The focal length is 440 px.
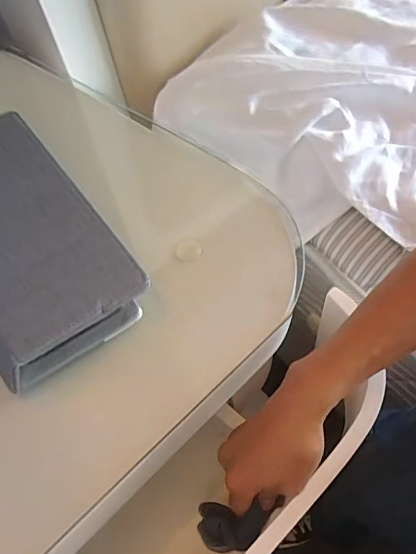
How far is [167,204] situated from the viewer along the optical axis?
0.80 m

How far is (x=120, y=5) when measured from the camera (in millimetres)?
649

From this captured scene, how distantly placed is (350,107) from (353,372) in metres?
0.39

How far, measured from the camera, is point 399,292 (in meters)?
0.33

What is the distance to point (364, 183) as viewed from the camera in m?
0.51

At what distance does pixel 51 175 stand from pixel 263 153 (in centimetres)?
22.8

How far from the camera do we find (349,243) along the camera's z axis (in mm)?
514

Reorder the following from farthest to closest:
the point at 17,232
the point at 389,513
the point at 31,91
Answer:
the point at 31,91
the point at 17,232
the point at 389,513

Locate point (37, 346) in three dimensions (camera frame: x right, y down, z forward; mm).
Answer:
(-119, 56, 337)

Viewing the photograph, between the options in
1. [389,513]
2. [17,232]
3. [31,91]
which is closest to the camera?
[389,513]

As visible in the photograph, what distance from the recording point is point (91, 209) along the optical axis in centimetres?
40.4

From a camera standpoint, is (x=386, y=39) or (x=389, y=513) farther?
(x=386, y=39)

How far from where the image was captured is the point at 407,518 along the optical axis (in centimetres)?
30.3

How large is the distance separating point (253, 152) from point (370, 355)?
299 mm

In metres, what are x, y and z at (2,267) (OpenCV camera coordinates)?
(-0.152, 0.002, 0.379)

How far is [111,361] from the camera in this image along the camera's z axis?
0.38 meters

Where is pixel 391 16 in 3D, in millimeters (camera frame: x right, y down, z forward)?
(265, -341, 701)

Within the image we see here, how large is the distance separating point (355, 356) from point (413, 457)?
101 mm

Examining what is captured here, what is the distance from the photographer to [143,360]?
38.9cm

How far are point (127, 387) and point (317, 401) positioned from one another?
0.17 metres

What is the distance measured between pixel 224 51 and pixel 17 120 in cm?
31.6

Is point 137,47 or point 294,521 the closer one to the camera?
point 294,521
